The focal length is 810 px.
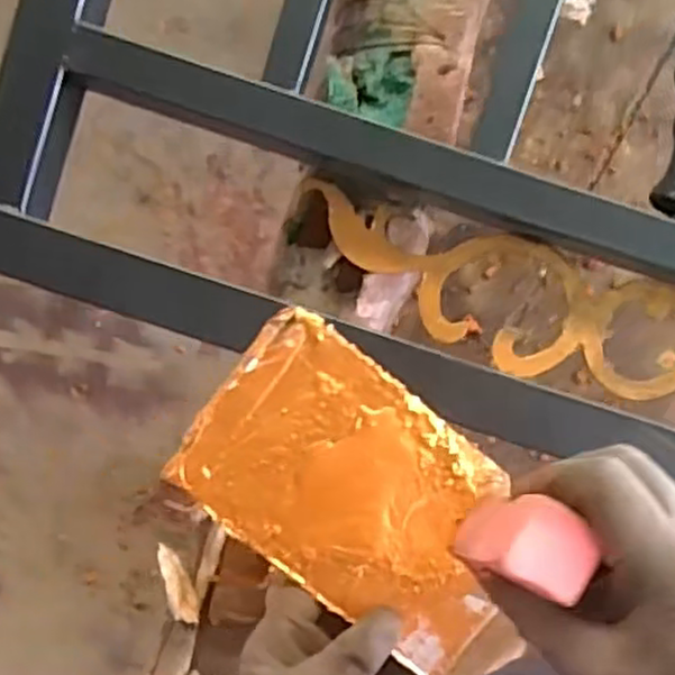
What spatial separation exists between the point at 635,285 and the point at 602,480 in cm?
27.4

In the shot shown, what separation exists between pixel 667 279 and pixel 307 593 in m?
0.32

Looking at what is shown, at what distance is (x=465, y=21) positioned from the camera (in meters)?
0.58

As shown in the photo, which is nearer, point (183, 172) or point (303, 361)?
point (303, 361)

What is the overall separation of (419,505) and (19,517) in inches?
44.77

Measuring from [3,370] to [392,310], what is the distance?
0.96 meters

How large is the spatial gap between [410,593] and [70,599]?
113.4 cm

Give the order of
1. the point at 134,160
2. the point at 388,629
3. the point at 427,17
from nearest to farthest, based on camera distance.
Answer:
the point at 388,629, the point at 427,17, the point at 134,160

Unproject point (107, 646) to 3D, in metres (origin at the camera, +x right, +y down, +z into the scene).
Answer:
(-0.408, 0.547, 1.372)

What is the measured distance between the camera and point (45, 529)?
1346mm

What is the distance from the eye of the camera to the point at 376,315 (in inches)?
22.25

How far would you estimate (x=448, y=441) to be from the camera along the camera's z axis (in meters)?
0.40

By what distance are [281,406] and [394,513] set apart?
7.8 cm

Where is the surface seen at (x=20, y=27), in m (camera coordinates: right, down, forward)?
(-0.199, -0.190, 0.549)

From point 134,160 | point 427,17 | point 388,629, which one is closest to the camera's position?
point 388,629

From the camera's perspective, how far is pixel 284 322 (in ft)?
1.32

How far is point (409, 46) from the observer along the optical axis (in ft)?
1.87

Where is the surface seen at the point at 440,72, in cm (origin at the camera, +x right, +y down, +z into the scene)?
(6.7, -16.8, 55.9)

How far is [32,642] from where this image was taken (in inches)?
53.99

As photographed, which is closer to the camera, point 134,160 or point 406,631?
point 406,631

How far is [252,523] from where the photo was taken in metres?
0.39

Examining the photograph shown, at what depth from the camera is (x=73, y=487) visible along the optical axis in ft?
4.40
